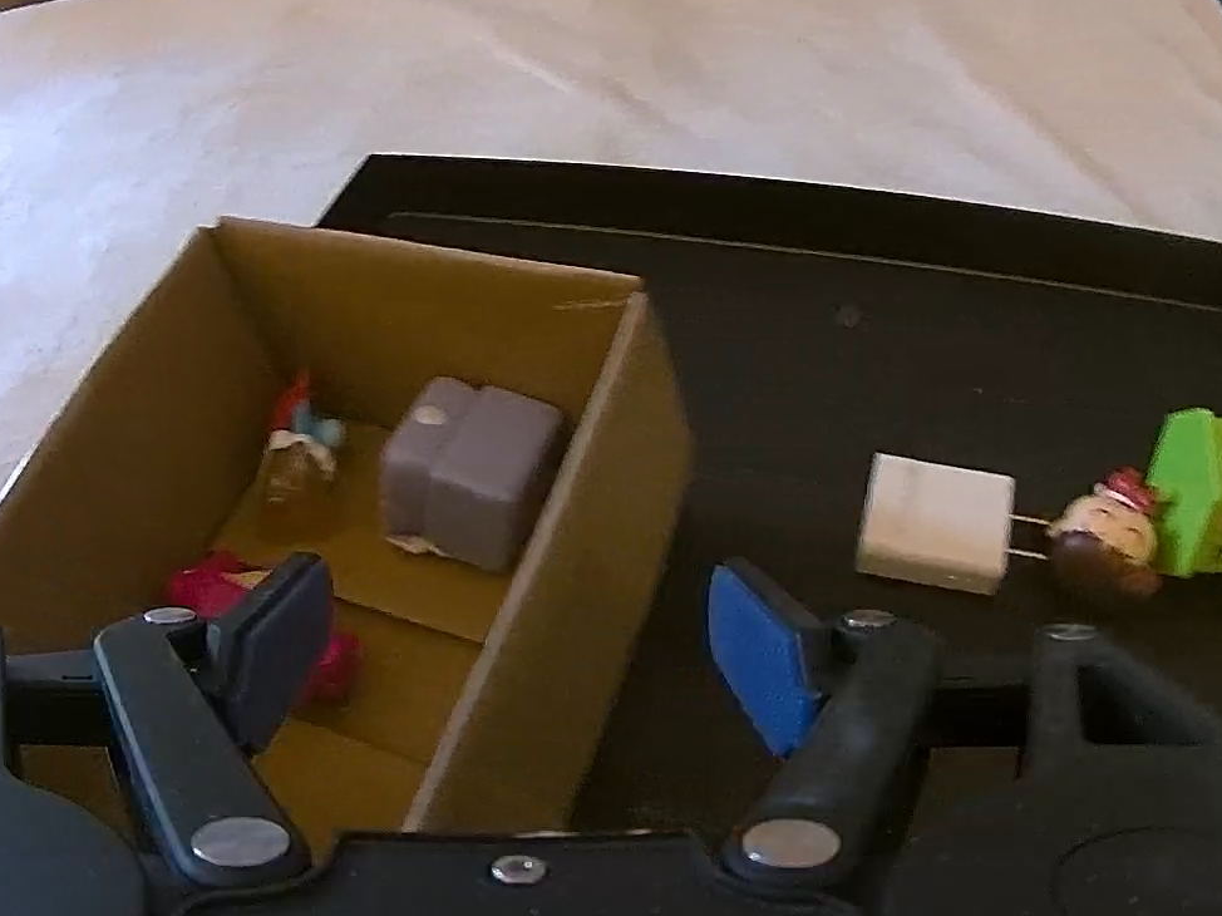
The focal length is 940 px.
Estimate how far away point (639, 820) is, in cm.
22.7
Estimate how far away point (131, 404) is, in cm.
25.7
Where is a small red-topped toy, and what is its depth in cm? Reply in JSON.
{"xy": [1102, 542], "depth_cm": 22.1}
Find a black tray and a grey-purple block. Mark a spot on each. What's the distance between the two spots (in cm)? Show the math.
Black tray: at (837, 328), depth ~ 31.9 cm
Grey-purple block: at (494, 469), depth ~ 25.3 cm
Difference across the image ~ 12.6 cm
Depth difference = 31.9 - 25.3 = 6.6 cm
Distance = sqrt(difference across the image**2 + depth difference**2) = sqrt(12.6**2 + 6.6**2) = 14.2 cm
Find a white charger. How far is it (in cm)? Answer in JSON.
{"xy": [934, 526], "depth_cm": 24.6}
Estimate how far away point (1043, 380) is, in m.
0.284
